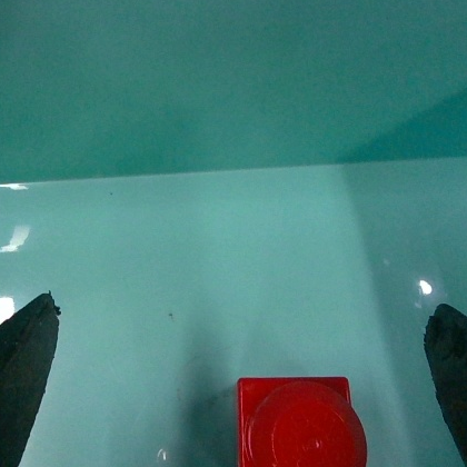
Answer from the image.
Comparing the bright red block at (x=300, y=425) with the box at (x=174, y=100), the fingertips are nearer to the bright red block.
